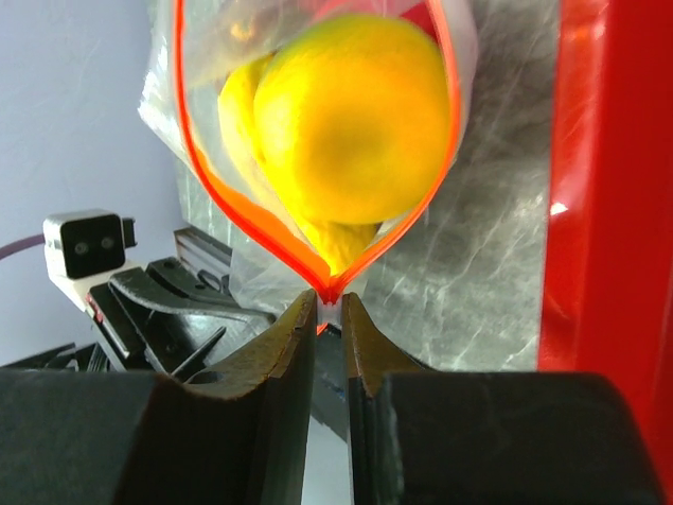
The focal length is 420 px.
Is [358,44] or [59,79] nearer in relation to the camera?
[358,44]

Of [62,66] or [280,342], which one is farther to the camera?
[62,66]

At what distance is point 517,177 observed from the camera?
0.215 m

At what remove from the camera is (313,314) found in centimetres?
13.2

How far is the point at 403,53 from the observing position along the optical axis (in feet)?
0.535

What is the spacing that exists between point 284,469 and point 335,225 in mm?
121

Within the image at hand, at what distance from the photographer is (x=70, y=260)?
275 mm

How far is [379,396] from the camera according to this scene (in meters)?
0.039

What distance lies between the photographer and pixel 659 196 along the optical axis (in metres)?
0.142

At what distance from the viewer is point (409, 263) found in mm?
295

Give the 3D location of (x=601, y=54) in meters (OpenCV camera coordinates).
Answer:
(0.069, -0.052, 0.106)

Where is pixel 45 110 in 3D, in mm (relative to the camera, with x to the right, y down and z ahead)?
(-389, -189, 556)

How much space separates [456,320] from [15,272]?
61.7 centimetres

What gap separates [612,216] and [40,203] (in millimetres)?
674

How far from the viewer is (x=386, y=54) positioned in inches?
6.37

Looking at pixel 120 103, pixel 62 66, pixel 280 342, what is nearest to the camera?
pixel 280 342

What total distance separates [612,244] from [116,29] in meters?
0.674

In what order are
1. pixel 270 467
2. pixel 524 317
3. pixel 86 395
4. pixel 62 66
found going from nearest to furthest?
pixel 86 395 → pixel 270 467 → pixel 524 317 → pixel 62 66

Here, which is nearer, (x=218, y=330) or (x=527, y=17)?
(x=527, y=17)

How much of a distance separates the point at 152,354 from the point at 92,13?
0.539m

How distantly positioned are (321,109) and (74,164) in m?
0.566

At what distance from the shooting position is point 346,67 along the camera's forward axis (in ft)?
0.532

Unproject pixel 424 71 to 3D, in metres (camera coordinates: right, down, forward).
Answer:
(0.035, -0.072, 0.164)
